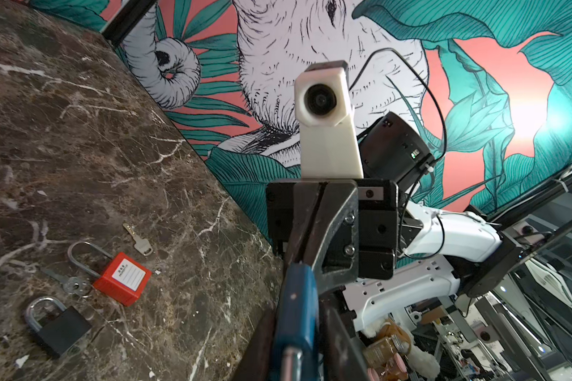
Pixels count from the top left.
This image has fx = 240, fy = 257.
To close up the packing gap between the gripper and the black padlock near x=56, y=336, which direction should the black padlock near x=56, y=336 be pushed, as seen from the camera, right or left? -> right
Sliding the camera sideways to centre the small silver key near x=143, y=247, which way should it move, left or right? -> left
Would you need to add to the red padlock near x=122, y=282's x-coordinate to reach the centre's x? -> yes
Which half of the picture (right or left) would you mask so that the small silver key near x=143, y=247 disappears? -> left
